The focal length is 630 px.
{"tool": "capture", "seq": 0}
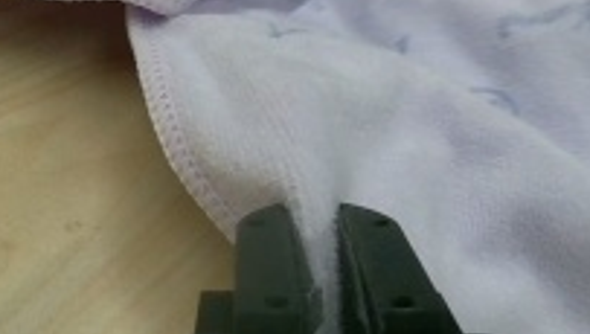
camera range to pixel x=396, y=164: 150 mm
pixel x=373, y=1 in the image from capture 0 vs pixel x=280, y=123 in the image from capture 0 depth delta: 81 mm
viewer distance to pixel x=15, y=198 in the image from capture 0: 142 mm
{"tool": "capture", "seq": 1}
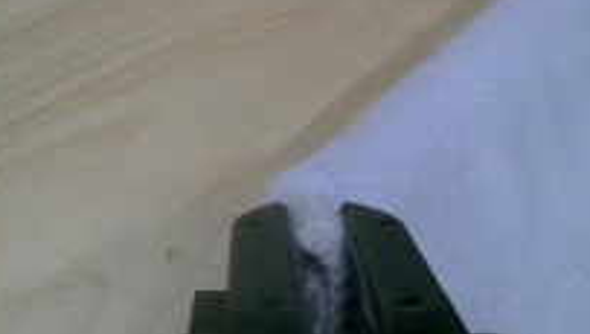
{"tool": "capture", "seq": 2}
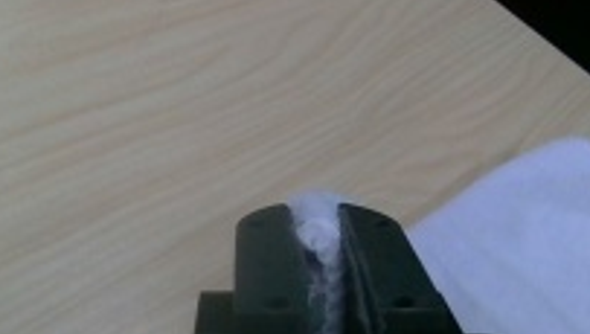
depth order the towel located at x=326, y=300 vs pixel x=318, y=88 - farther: pixel x=318, y=88
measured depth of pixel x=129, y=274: 241 mm
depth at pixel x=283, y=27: 398 mm
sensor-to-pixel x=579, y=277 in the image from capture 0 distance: 154 mm
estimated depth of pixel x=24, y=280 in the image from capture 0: 131 mm
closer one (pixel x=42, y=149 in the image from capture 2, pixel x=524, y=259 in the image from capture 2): pixel x=42, y=149 in the image from capture 2
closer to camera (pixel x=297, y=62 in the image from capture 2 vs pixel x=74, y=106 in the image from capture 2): pixel x=74, y=106 in the image from capture 2
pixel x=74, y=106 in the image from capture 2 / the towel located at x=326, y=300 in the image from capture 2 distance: 227 mm
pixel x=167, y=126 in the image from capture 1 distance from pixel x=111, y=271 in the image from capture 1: 36 mm
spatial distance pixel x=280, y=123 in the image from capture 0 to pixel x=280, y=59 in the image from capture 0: 26 mm
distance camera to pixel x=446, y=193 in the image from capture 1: 140 mm
